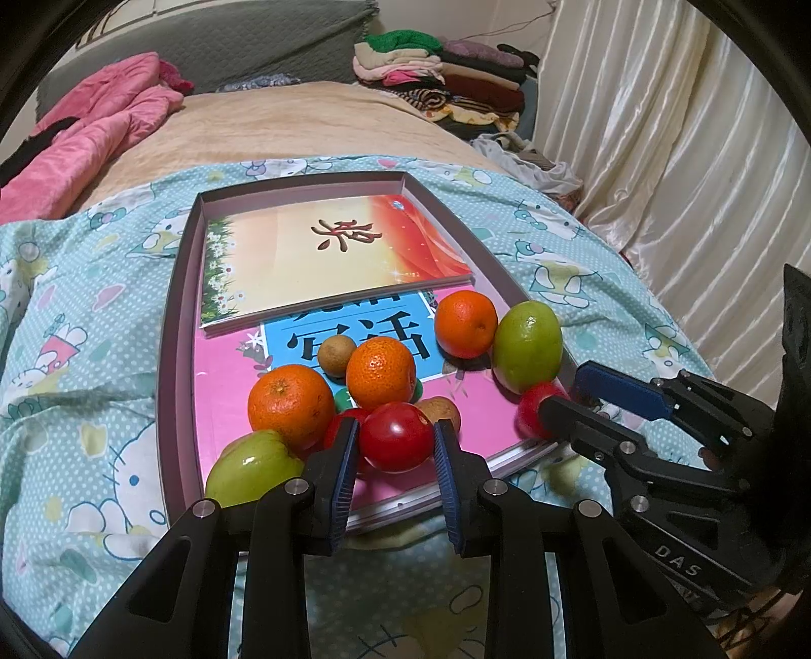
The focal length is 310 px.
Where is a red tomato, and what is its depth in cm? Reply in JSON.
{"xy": [397, 443], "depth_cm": 10.6}
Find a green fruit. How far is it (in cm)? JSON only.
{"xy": [251, 474], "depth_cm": 9.6}
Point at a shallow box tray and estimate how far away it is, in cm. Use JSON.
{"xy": [172, 314], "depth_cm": 15.1}
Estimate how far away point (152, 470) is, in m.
0.12
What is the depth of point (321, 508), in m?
0.07
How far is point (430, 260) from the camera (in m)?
0.24
